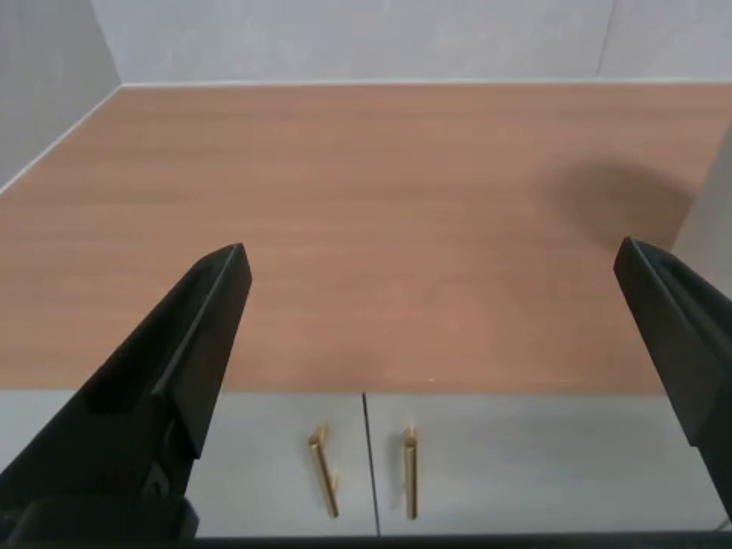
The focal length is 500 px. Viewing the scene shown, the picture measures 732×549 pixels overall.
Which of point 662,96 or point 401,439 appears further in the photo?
point 662,96

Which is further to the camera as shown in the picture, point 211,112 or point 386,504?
point 211,112

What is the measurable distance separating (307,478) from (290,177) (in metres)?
0.33

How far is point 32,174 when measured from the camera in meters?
0.63

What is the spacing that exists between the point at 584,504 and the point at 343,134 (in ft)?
1.78

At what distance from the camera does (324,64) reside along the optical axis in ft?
2.60

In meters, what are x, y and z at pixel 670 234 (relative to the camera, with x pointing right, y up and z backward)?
(0.308, 0.041, -0.481)

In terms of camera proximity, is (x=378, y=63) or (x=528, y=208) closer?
(x=528, y=208)

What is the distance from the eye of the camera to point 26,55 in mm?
646

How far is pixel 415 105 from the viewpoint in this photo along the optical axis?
738mm

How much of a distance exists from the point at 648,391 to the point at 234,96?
69.8 centimetres

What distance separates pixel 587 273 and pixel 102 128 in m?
0.66

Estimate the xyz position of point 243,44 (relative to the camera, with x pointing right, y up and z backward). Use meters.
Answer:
(-0.189, 0.354, -0.779)

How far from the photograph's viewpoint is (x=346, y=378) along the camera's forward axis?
374mm

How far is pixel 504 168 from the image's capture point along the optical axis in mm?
592

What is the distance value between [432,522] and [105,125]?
0.69 m

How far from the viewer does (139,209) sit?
1.830ft

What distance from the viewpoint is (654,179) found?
560 mm

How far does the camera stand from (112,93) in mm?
805

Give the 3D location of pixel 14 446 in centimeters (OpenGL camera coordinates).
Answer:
(-31.5, -15.4, -46.0)

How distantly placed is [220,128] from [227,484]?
0.46m
